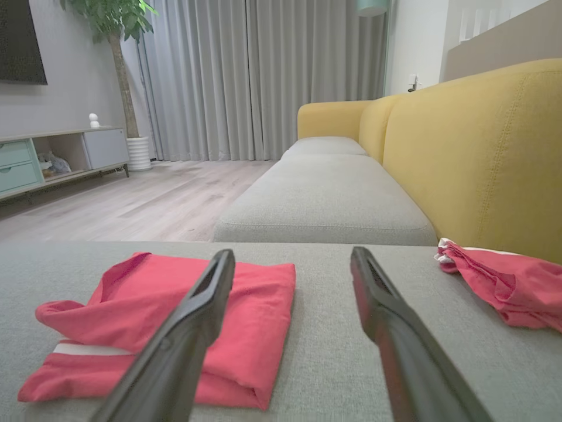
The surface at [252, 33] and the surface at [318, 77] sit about 0.9 meters from each other.
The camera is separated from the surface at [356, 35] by 3.3 meters.
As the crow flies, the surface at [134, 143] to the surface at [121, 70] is 0.7 meters.
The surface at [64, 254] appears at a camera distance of 0.5 meters.
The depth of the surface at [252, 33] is 3.4 meters.
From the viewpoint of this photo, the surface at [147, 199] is 2.2 meters away.
